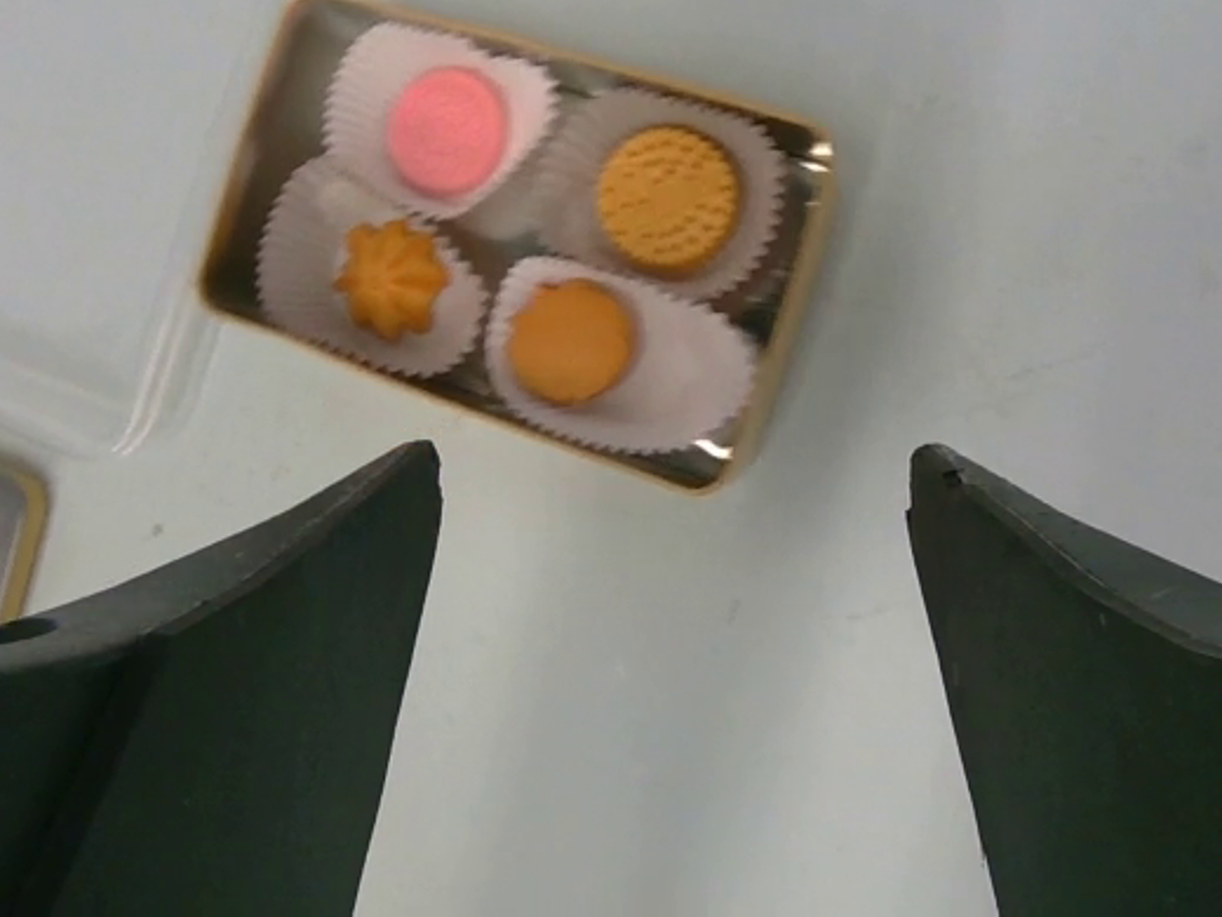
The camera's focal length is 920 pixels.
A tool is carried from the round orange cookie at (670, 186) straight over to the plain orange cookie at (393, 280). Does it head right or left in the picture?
Left.

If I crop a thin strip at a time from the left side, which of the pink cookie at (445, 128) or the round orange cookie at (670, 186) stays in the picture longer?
The round orange cookie.

